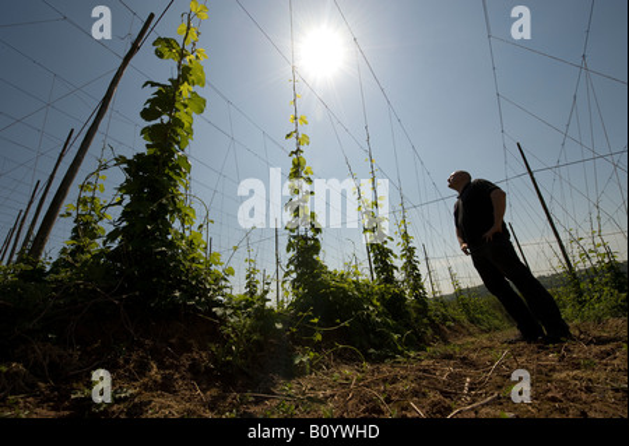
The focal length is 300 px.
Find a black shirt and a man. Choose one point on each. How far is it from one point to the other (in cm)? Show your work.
Black shirt: at (475, 211), depth ≈ 280.2 cm
Man: at (502, 259), depth ≈ 256.9 cm
Offset in the image plane ≈ 42.9 cm
Depth offset = 280.2 - 256.9 = 23.3 cm
Straight-line distance = √(offset in the image plane² + depth offset²) = √(42.9² + 23.3²) = 48.8 cm
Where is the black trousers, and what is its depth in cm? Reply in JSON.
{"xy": [526, 283], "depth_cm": 249.5}
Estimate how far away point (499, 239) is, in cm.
260.6
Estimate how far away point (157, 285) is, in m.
2.19
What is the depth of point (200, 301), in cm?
231.9
